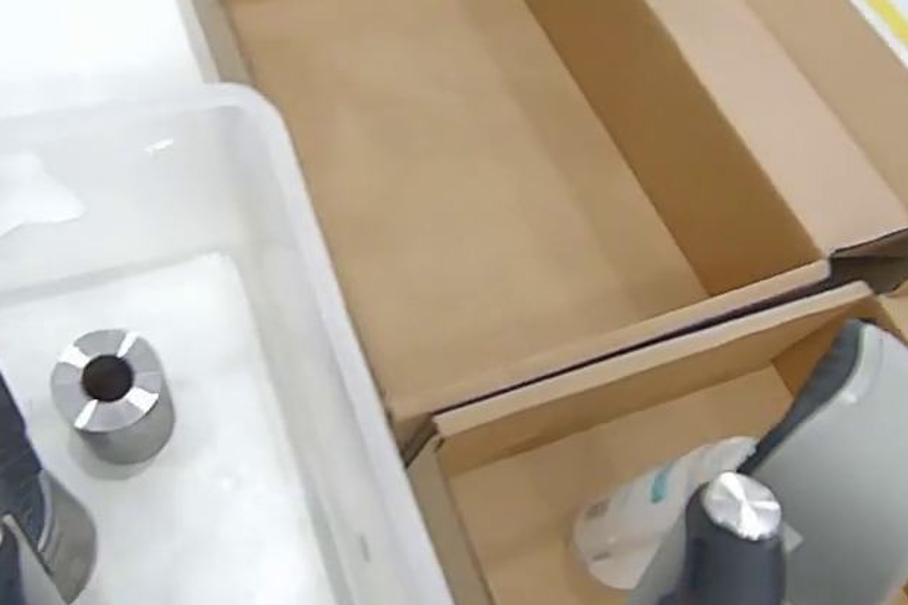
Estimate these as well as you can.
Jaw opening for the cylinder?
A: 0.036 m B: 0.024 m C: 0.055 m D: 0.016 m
A
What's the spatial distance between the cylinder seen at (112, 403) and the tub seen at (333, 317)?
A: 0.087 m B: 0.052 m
A
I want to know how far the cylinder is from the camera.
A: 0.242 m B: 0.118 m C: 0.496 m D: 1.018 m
A
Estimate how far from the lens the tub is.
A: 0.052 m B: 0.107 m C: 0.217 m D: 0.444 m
C
